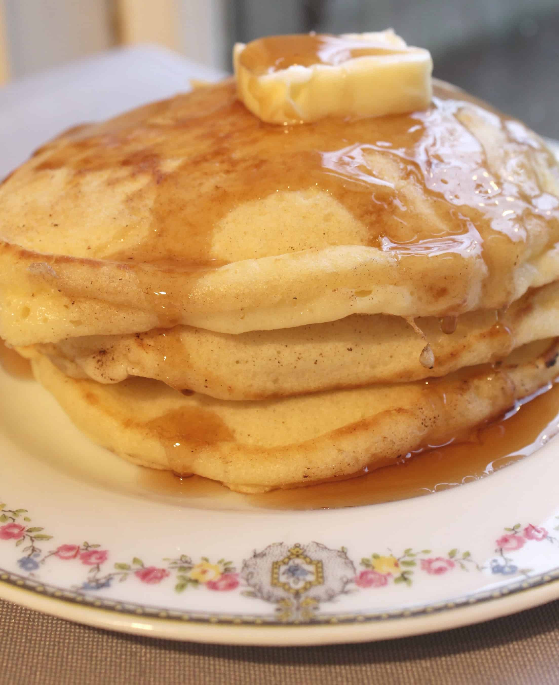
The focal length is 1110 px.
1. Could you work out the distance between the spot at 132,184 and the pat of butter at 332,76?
Approximately 4.2 cm.
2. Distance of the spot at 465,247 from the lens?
Looks like 18.6 cm.
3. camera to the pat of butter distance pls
The pat of butter sits about 20.7 cm away.
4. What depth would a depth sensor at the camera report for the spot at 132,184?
The camera is 20.3 cm from the spot at 132,184.
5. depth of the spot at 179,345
I'd estimate 18.8 cm.
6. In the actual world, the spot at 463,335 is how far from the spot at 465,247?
About 1.8 cm.
